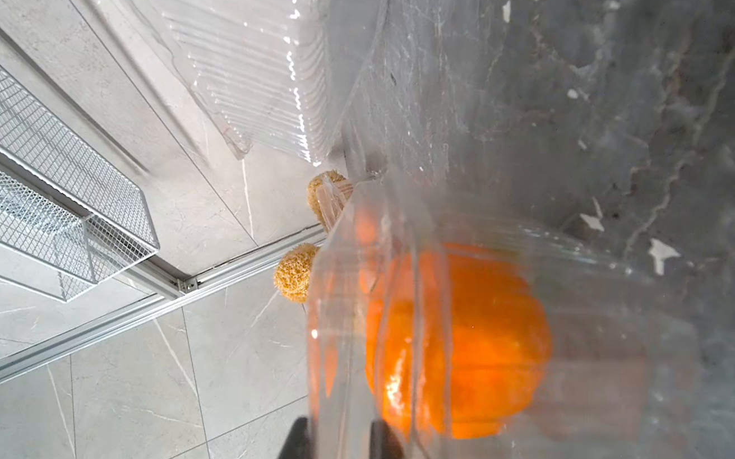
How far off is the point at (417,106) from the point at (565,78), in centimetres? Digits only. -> 13.1
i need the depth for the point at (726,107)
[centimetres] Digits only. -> 8.4
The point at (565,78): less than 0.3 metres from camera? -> yes
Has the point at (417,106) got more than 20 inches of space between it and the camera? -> no
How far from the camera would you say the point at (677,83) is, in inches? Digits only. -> 3.6
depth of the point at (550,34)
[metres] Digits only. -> 0.121
